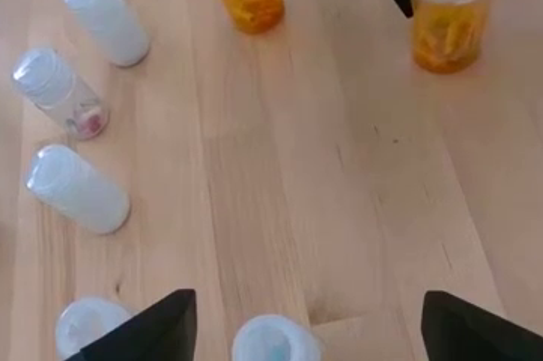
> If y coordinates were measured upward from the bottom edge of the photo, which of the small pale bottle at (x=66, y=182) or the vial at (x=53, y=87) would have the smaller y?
The small pale bottle.
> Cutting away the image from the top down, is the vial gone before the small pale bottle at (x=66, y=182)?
Yes.
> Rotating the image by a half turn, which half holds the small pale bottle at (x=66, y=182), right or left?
Right.
